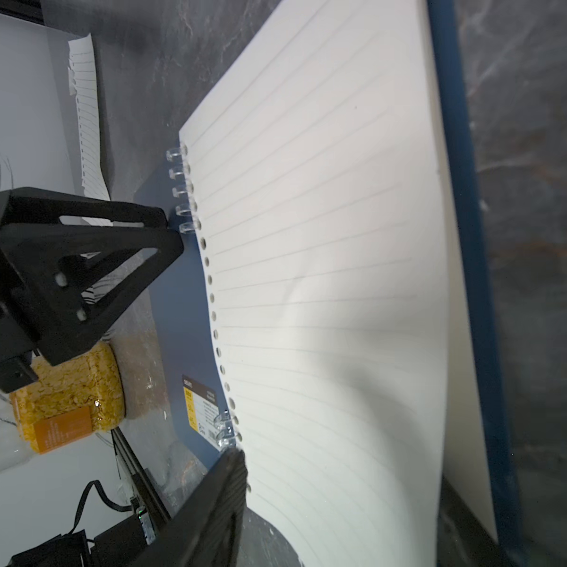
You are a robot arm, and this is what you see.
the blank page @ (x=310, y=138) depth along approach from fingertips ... 4.9 centimeters
